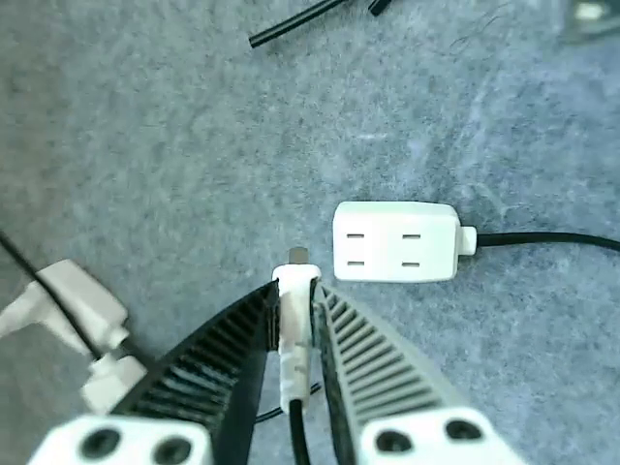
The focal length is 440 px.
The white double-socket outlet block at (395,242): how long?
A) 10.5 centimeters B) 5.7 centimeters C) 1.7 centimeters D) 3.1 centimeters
B)
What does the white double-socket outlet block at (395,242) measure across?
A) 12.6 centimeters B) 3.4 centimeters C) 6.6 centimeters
B)
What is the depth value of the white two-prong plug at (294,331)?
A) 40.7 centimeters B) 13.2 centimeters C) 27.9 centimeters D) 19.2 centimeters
B)
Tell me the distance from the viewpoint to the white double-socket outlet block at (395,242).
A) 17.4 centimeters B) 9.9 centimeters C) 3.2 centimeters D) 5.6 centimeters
A)
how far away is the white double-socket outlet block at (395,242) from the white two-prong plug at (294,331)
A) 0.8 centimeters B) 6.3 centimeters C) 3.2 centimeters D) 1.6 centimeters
B)
